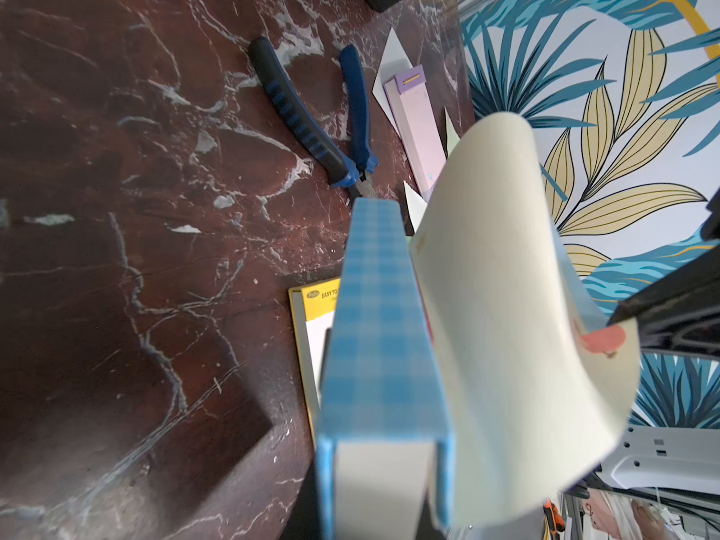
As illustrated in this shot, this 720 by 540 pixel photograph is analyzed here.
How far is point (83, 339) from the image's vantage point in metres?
0.122

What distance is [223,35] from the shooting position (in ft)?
0.616

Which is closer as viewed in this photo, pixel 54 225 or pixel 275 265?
pixel 54 225

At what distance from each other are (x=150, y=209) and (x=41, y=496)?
0.112 metres

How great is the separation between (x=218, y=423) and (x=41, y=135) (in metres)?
0.143

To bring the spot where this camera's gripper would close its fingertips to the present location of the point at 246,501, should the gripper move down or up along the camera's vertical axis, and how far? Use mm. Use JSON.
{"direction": "down", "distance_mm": 72}

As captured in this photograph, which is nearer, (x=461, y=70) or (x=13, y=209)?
(x=13, y=209)

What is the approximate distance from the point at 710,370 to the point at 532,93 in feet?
1.963

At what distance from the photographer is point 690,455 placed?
0.319 meters

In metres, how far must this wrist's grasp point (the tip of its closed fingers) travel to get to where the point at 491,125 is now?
0.104

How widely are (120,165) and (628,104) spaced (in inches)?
30.63

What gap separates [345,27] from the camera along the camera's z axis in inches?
11.67

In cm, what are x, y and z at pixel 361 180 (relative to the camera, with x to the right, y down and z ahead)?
(0.1, -7.4, 26.8)

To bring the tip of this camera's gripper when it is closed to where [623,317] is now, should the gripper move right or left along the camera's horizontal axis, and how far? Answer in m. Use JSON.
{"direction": "right", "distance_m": 0.087}

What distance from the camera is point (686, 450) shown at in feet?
1.066

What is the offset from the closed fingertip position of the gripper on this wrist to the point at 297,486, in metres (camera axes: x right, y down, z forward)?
(-0.040, 0.082, 0.102)

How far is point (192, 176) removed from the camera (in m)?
0.164

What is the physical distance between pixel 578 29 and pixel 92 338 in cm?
84.3

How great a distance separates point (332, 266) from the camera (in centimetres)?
24.6

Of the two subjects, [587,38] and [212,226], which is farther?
[587,38]

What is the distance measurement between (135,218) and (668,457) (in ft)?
1.714

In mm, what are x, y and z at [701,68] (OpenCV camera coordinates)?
(567, -314, 504)

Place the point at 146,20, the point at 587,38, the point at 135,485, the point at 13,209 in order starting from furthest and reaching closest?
the point at 587,38
the point at 146,20
the point at 135,485
the point at 13,209

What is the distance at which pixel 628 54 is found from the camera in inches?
21.67

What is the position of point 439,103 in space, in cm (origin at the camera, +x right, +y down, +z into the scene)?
(12.8, -25.2, 48.9)

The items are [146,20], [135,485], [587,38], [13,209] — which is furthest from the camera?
[587,38]

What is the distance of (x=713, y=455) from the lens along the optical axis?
0.308 metres
